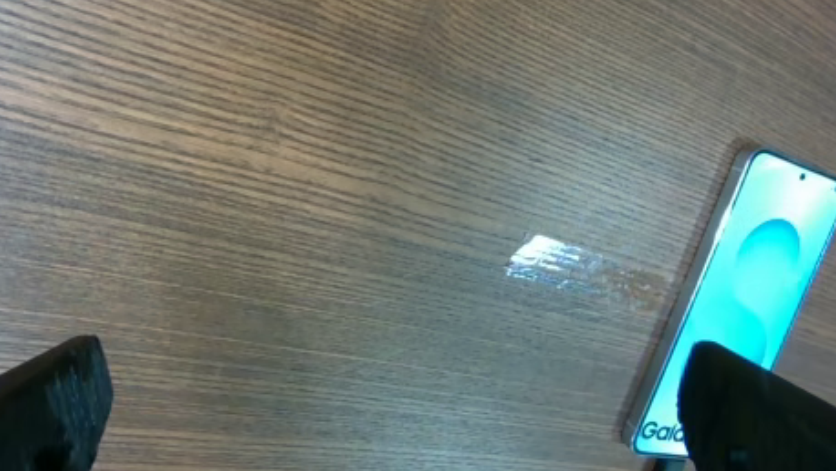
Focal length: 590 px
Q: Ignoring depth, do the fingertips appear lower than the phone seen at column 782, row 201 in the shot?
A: yes
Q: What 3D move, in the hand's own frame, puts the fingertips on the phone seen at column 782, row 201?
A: right by 0.165 meters, down by 0.057 meters and forward by 0.153 meters
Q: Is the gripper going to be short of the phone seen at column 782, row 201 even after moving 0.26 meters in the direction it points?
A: no
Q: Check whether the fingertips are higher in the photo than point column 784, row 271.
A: no
